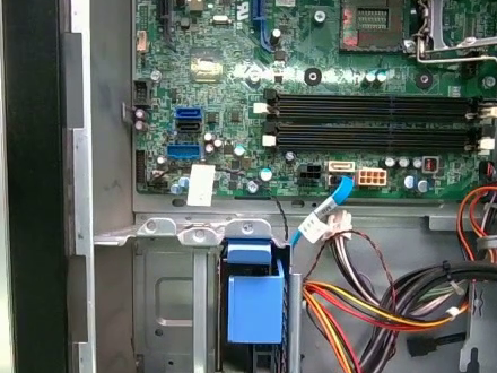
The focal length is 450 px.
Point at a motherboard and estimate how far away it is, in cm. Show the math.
Location: (282, 79)
Endpoints: (135, 82), (496, 85)
Size in the image = √((496 - 135)² + (85 - 82)²) = 361 px
Physical size ≈ 24.1 cm
Distance = focal length · physical size / size in the image = 450 · 24.1 / 361 = 30.0 cm
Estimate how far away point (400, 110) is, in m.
0.295
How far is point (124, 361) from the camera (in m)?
0.289
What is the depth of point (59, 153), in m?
0.150
